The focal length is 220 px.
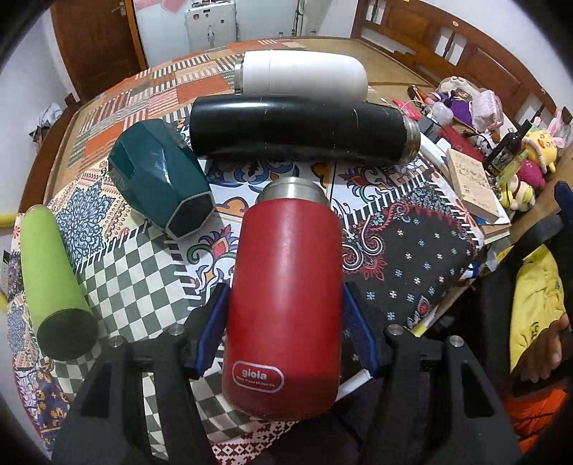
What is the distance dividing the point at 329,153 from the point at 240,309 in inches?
5.79

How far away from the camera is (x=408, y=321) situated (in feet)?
0.452

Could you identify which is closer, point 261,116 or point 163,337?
point 163,337

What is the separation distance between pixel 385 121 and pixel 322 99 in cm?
5.7

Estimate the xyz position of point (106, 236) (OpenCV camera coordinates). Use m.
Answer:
(-0.179, 0.006, 0.164)

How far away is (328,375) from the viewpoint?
80 millimetres

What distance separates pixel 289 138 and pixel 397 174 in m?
0.124

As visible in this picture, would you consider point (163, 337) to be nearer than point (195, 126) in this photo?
Yes

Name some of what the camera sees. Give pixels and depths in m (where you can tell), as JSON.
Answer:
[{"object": "bottle", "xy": [505, 150]}, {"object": "white cup", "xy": [304, 77], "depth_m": 0.174}, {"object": "red cup", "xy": [285, 304], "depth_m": 0.087}, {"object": "black flask", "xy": [301, 131], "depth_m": 0.162}, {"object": "light green cup", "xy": [54, 283]}, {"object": "dark green faceted cup", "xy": [161, 179], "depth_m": 0.123}]

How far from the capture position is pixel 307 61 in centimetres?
17.1

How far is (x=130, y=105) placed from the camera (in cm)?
58.8

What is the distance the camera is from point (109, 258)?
154 mm

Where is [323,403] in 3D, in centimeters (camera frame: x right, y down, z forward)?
(1.6, 7.6, 7.3)

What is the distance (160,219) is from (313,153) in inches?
5.26

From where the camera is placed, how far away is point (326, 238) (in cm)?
10.5

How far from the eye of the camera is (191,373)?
0.060 metres

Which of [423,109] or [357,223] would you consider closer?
[357,223]

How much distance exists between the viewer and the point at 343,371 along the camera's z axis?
12.4 centimetres
